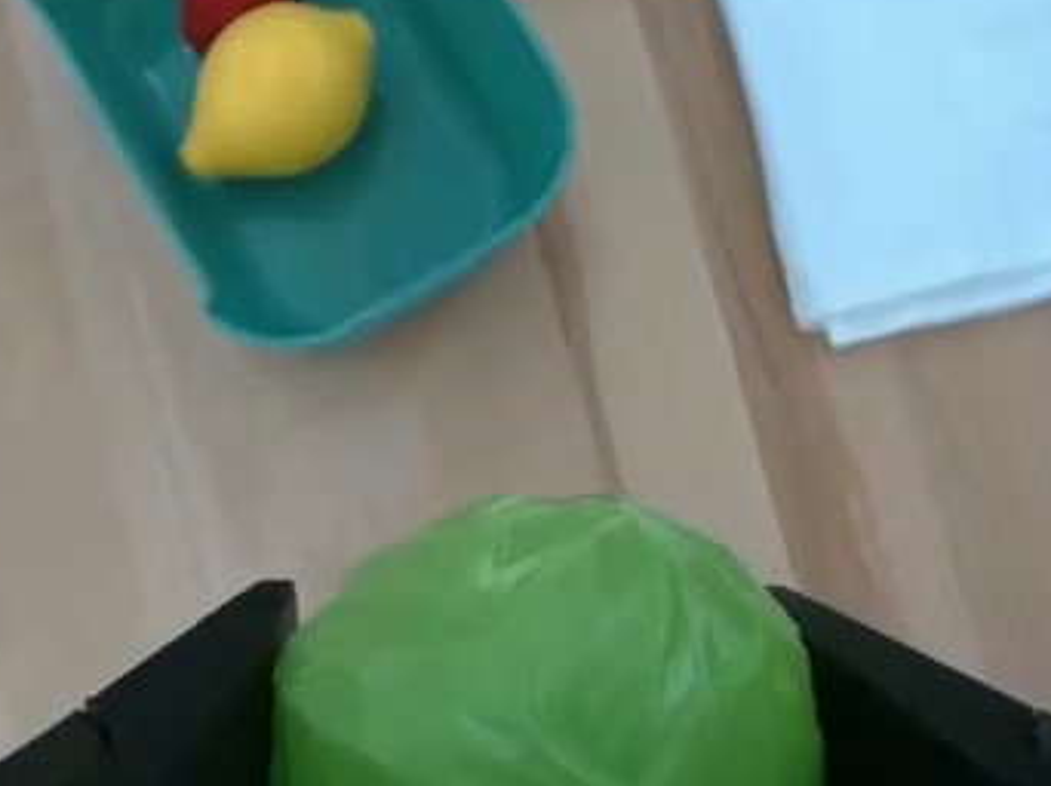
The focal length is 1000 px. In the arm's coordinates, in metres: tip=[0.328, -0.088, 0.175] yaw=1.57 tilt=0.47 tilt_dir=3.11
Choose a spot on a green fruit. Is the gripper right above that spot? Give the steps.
Green fruit: at (542, 741)
Spot straight below the gripper: (542, 640)
Gap right in the picture ≈ -0.004 m
Gap up in the picture ≈ -0.005 m
Picture right, in the arm's axes = (cos(yaw), sin(yaw)) = (cos(1.57), sin(1.57)) = (0.001, 1.000)
Picture up, in the arm's axes = (-sin(yaw), cos(yaw)) = (-1.000, 0.001)
Move = gap right × picture right + gap up × picture up = -0.004 × (0.001, 1.000) + (-0.005) × (-1.000, 0.001) = (0.005, -0.004) m
New position = tip + move = (0.328, -0.088) + (0.005, -0.004) = (0.333, -0.092) m
Length of the move = √(0.005² + (-0.004)²) = 0.006 m
Lined up (within 0.02 m)? 0.006 < 0.02, so yes
